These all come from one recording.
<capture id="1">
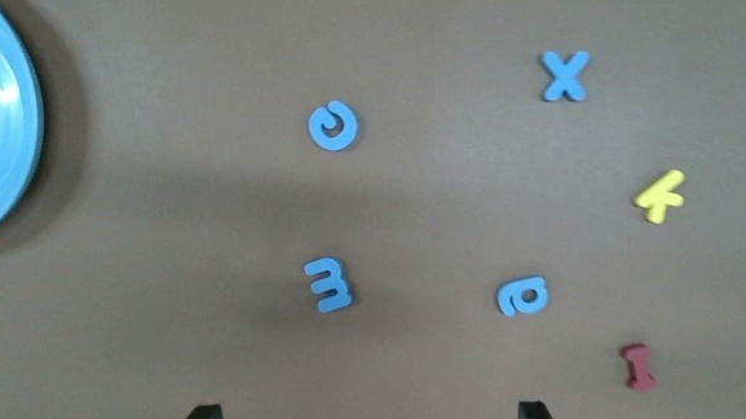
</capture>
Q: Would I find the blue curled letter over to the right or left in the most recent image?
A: Right
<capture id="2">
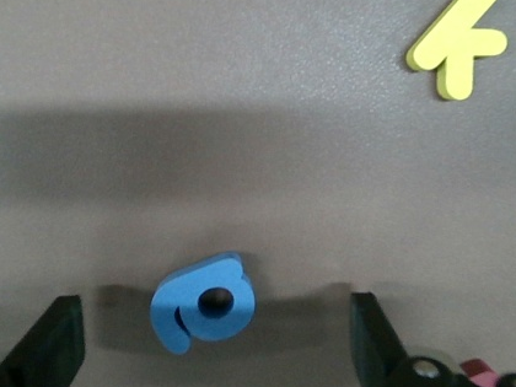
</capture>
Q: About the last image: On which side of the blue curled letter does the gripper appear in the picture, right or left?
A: Right
